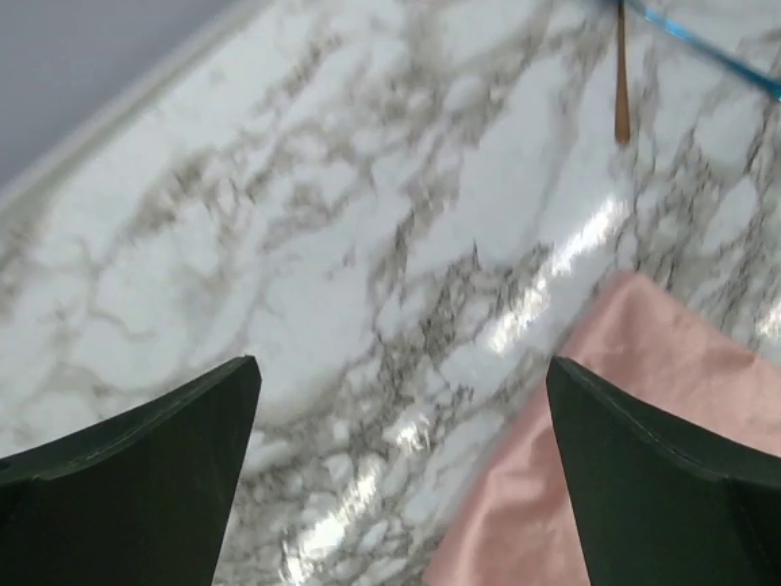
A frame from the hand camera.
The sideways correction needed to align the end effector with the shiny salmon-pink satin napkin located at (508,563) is 2.4 inches to the right.
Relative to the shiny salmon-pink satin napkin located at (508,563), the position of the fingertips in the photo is higher.
